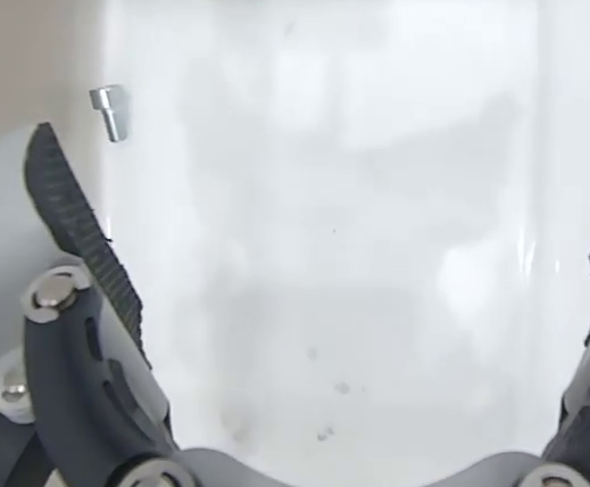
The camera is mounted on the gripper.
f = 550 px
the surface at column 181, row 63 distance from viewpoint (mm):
220
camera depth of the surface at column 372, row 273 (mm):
223
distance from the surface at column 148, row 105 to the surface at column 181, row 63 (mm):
22
